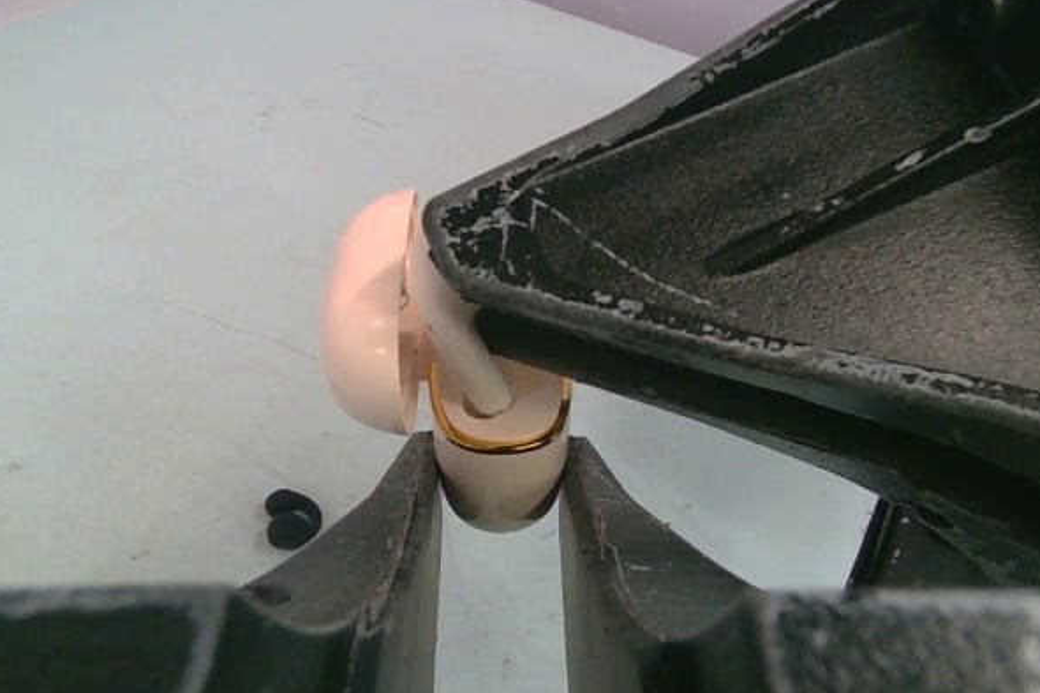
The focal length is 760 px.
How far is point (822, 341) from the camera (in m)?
0.088
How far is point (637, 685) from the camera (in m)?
0.061
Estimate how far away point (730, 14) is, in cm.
63.3
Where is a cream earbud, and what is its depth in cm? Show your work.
Pixel: (399, 341)
Edges: (339, 253), (549, 507)
Apparent size = √((549 - 339)² + (507 - 253)²) = 330 px
True size ≈ 5.3 cm
Distance = focal length × true size / apparent size = 760 × 5.3 / 330 = 12.2 cm
